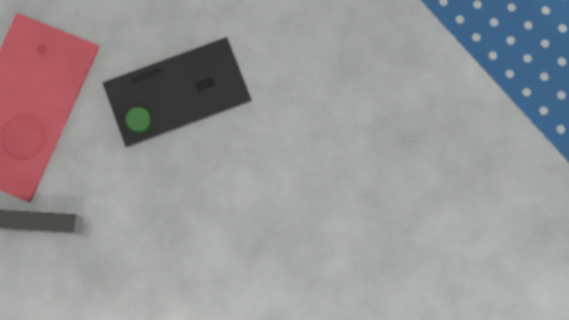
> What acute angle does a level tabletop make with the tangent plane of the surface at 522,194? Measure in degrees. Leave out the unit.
0
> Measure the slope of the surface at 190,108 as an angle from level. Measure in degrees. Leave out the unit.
0
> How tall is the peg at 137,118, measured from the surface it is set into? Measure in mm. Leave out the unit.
12
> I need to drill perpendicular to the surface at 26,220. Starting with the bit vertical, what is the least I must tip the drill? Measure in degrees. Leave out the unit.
0
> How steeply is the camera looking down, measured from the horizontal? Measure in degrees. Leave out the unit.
81
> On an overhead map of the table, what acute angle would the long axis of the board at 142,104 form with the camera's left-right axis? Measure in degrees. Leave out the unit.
21
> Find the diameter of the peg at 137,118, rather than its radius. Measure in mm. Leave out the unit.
22
